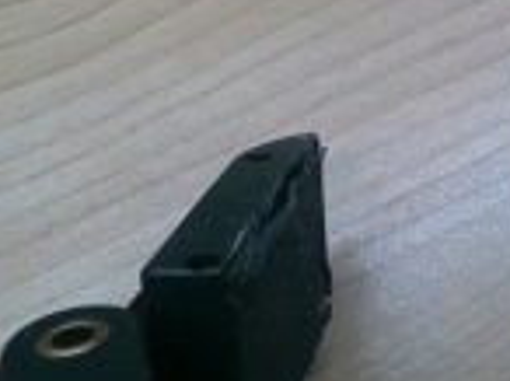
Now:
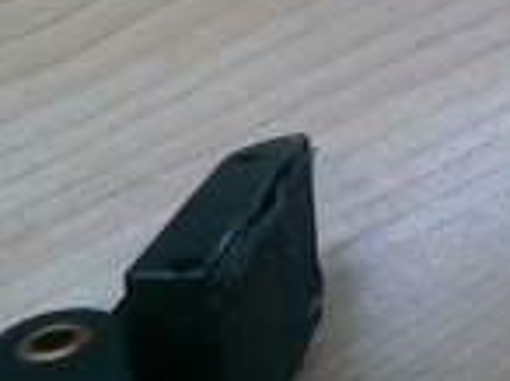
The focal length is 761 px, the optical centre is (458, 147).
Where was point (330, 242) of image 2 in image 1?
[349, 242]
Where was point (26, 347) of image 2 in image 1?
[45, 343]
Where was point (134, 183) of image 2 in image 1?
[155, 181]
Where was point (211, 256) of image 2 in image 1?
[226, 254]
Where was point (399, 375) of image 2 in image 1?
[417, 375]
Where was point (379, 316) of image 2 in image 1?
[397, 316]
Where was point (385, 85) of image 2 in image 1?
[404, 87]
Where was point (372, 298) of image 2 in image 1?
[390, 299]
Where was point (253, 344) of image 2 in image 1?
on the gripper
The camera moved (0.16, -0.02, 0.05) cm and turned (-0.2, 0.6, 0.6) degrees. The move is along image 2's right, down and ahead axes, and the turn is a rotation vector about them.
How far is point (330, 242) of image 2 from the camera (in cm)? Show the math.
Match in image 1: (349, 242)
Lens distortion: small
With the camera's turn undone = (349, 242) rotated by (0.2, -0.6, -0.6) degrees = (342, 241)
Parallax in x = 342 − 330 = 12 px
Pixels from centre = 342 − 458 = -116 px
Depth = (focal length × move right − pixels from centre × move ahead) / parallax = (761 × 0.16 − (-116) × 0.05) / 12 = (121.76 − (-5.8)) / 12 = 127.56 / 12 = 10.6 cm
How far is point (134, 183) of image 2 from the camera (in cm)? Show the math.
Match in image 1: (155, 181)
Lens distortion: small
With the camera's turn undone = (155, 181) rotated by (0.2, -0.6, -0.6) degrees = (146, 182)
Parallax in x = 146 − 134 = 12 px
Pixels from centre = 146 − 458 = -312 px
Depth = (focal length × move right − pixels from centre × move ahead) / parallax = (761 × 0.16 − (-312) × 0.05) / 12 = (121.76 − (-15.6)) / 12 = 137.36 / 12 = 11.4 cm
